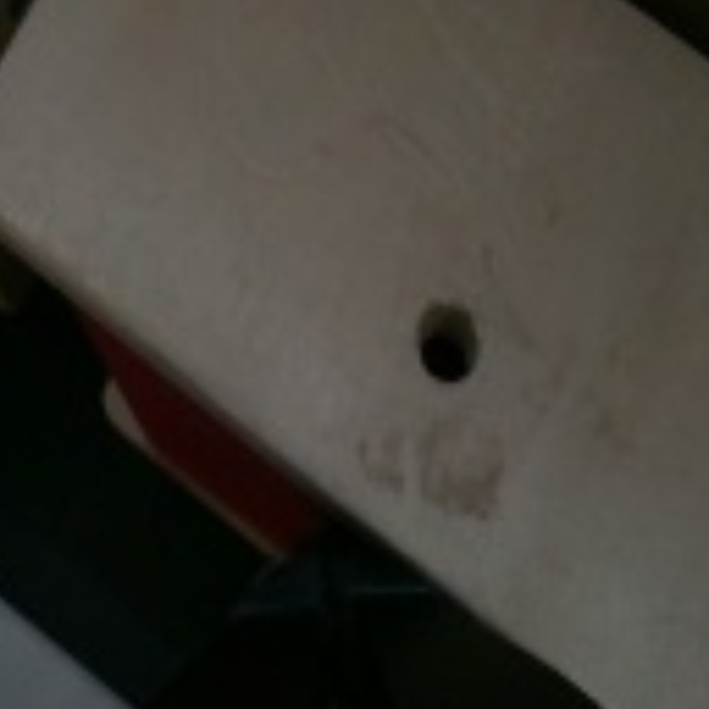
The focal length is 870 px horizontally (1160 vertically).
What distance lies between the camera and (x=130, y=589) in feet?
0.675

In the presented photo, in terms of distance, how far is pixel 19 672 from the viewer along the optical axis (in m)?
0.198

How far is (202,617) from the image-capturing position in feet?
0.673

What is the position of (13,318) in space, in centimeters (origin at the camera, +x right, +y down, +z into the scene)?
(-8.9, -0.7, 22.1)

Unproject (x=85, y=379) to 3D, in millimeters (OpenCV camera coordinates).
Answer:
(-69, 5, 218)

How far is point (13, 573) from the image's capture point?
8.07 inches

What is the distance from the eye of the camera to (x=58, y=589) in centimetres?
20.5

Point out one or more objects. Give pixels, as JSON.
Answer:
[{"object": "red drawer", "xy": [174, 445]}, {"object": "wooden panel", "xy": [517, 146]}]

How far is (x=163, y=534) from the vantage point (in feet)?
0.688

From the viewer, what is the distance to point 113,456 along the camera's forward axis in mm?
214

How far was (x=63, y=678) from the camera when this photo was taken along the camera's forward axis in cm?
19.8
